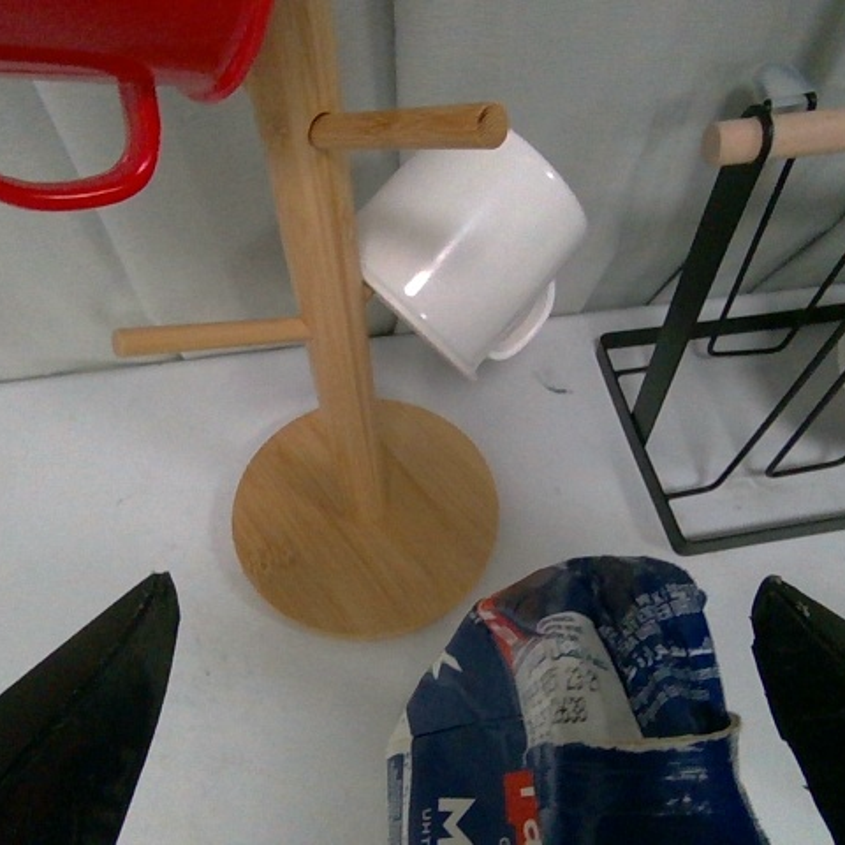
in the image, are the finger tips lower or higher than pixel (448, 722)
Higher
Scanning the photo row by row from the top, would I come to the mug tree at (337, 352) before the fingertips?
Yes
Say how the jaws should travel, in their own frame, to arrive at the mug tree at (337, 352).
Left by 2.5 cm, down by 2.3 cm and forward by 13.5 cm
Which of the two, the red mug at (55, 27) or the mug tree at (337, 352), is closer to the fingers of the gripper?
The red mug
